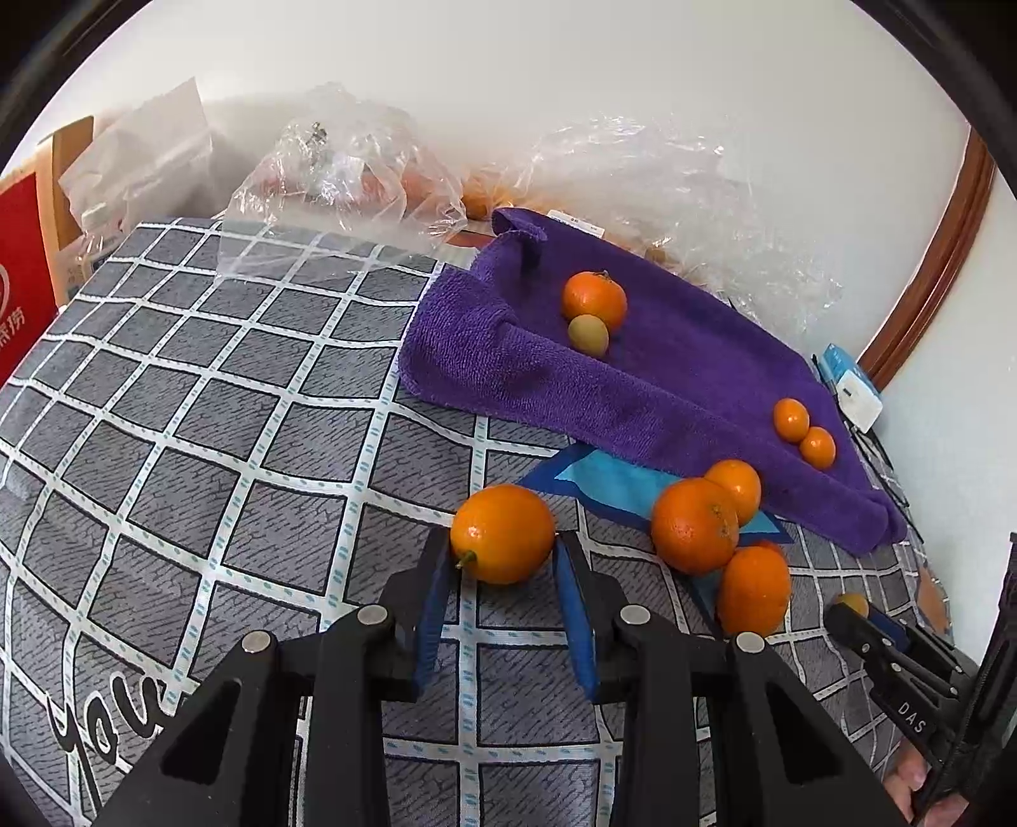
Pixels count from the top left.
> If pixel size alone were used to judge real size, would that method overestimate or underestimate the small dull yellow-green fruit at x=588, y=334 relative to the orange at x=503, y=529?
underestimate
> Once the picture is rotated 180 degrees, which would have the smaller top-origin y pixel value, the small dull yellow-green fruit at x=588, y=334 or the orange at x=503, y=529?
the orange
